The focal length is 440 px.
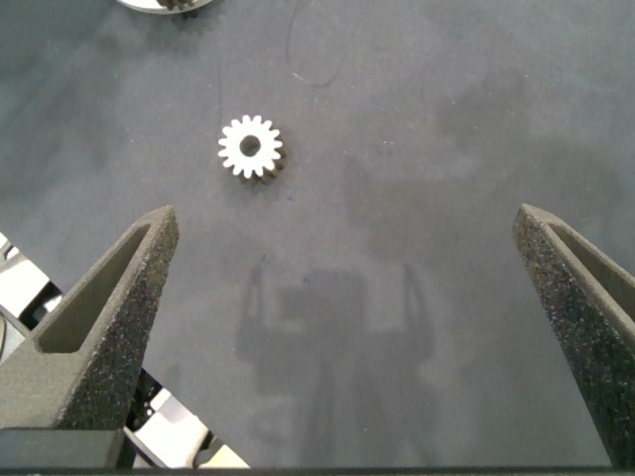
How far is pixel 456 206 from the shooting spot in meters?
0.30

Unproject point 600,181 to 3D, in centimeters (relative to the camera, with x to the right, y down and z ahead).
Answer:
(19.2, -3.8, 30.0)

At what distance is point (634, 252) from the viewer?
29.6 cm

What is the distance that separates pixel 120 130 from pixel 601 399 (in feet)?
1.07

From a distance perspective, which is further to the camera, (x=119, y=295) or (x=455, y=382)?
(x=455, y=382)

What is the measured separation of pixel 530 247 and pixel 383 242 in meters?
0.19

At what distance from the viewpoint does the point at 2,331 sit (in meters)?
0.37

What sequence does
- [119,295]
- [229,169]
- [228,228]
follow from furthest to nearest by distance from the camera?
[228,228] → [229,169] → [119,295]

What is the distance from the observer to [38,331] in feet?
0.26

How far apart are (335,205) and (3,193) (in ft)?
0.81

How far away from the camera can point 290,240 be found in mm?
307

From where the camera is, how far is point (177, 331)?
307mm

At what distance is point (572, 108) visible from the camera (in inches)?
11.95

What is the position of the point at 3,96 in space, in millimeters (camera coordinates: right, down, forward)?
(-237, -107, 322)

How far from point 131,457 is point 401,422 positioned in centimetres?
26.5

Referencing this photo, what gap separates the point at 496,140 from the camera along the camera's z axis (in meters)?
0.30

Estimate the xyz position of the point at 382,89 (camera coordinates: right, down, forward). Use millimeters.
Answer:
(45, -105, 310)

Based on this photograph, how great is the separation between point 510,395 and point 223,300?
205 mm

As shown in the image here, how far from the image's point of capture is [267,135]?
0.29 m

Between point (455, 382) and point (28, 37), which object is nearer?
point (455, 382)

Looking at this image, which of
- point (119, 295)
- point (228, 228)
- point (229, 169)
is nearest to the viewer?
point (119, 295)

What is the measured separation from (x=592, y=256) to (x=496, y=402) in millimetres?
227

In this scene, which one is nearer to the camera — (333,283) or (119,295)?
(119,295)
